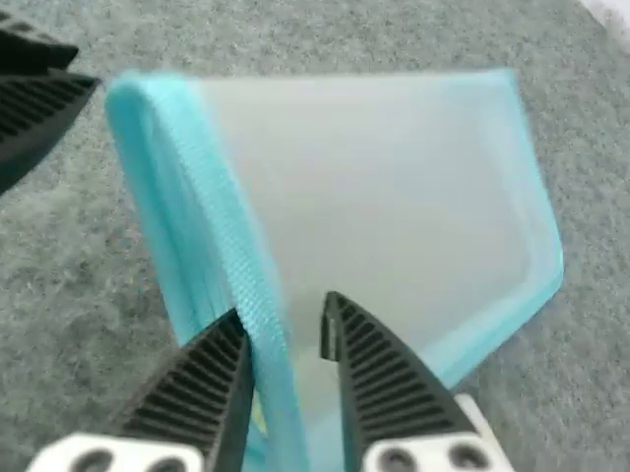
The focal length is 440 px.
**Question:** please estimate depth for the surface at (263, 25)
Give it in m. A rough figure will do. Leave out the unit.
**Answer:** 0.26

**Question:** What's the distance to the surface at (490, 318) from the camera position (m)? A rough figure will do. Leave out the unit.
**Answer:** 0.22

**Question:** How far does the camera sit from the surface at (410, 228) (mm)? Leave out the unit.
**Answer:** 195

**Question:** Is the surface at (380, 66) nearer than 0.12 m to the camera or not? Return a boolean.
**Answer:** false

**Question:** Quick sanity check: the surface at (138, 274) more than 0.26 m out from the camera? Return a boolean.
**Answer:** false

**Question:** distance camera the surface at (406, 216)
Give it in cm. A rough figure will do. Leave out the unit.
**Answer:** 19

